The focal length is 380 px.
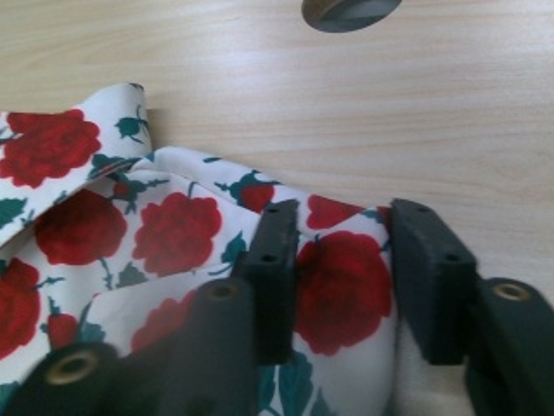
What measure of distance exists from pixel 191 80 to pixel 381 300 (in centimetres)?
14.2

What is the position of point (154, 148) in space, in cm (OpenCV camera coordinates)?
(-5.3, -2.6, 17.2)

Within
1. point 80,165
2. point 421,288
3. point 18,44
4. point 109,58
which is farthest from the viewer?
point 18,44

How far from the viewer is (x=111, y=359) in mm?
60

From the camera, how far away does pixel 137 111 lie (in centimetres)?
16.1

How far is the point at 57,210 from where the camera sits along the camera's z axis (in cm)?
15.5

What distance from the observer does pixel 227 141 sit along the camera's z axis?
0.158 meters

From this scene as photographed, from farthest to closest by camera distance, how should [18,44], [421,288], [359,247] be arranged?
[18,44], [359,247], [421,288]

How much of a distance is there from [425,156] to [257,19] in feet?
0.388

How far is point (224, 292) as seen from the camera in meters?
0.072

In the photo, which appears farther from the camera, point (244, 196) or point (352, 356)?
point (244, 196)

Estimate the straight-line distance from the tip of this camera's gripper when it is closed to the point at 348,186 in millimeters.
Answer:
21

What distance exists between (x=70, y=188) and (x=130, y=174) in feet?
0.069

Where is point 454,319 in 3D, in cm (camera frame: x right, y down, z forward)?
(3.4, 2.1, 6.8)

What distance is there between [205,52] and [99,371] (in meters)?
0.168

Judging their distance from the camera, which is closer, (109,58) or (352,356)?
(352,356)

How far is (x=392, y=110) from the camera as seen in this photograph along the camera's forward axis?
0.439 feet

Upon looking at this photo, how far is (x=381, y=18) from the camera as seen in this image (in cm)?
15.8

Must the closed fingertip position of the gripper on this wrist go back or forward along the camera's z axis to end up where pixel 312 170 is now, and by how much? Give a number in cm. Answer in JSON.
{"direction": "forward", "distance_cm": 2.4}

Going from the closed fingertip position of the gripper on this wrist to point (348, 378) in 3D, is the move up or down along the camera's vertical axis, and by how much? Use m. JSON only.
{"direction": "down", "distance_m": 0.034}

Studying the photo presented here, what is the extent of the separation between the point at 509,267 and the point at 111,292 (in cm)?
12.8

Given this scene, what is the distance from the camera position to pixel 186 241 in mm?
137

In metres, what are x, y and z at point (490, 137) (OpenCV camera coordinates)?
(0.069, -0.023, 0.115)

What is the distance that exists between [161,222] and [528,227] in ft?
0.401

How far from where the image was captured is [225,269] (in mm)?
112

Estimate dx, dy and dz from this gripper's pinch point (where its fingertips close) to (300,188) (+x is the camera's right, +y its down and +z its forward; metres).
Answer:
(-0.011, -0.013, 0.023)

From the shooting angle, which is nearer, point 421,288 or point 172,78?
point 421,288
